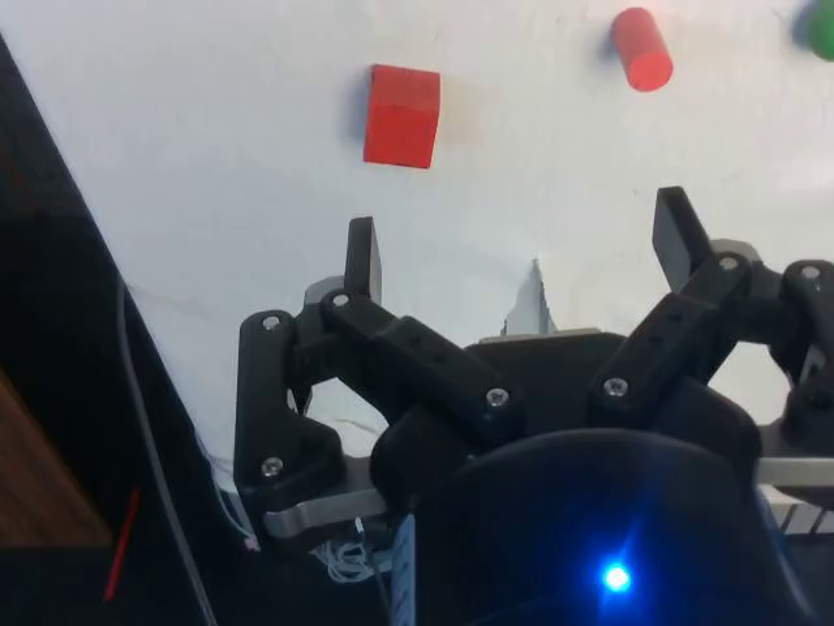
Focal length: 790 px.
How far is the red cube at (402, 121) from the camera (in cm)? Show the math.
Real size ≈ 6.6 cm
Edges: (397, 165), (408, 69)
Size in pixels = √((408 - 397)² + (165 - 69)²) = 97 px
Depth = focal length × real size / size in pixels = 790 × 6.6 / 97 = 53.8 cm
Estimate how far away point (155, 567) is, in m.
1.531
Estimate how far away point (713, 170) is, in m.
0.625
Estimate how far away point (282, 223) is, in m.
0.673
